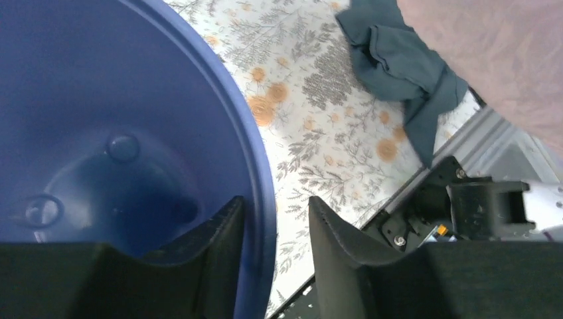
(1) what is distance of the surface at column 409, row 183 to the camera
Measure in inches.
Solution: 18.7
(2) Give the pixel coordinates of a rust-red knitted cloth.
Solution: Rust-red knitted cloth not found.
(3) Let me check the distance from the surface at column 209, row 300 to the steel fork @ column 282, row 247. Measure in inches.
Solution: No steel fork visible.
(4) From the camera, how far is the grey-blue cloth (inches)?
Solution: 17.2
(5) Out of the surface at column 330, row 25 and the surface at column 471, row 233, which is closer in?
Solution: surface at column 471, row 233
